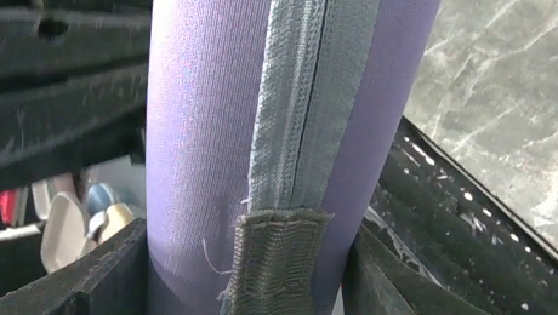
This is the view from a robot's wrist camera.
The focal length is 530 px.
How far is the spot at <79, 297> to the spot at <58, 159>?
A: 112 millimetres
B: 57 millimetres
A
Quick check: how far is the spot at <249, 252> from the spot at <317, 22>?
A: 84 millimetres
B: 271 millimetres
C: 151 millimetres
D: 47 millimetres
D
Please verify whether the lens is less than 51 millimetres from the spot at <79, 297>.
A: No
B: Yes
A
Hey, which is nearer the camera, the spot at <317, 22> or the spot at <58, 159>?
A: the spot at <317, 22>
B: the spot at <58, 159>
A
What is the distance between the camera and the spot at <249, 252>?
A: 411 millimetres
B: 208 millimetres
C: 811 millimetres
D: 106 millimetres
D
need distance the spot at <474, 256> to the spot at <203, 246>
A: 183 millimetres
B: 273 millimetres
B
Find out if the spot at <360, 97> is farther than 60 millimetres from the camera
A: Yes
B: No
A
